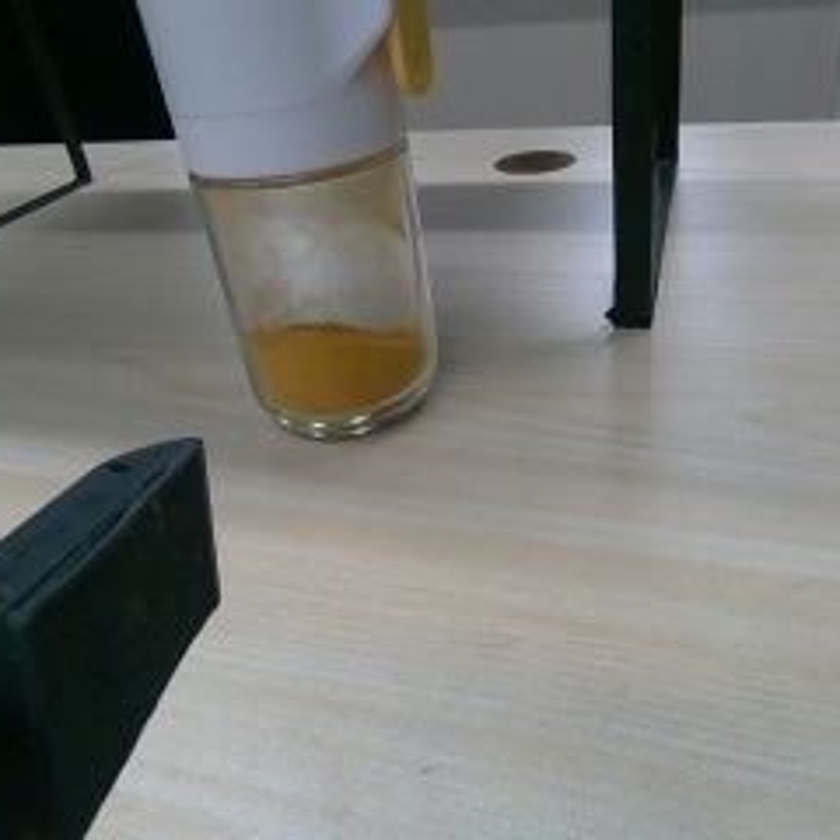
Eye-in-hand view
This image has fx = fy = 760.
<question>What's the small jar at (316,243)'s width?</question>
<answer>6.1 cm</answer>
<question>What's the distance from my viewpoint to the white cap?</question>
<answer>18.8 cm</answer>
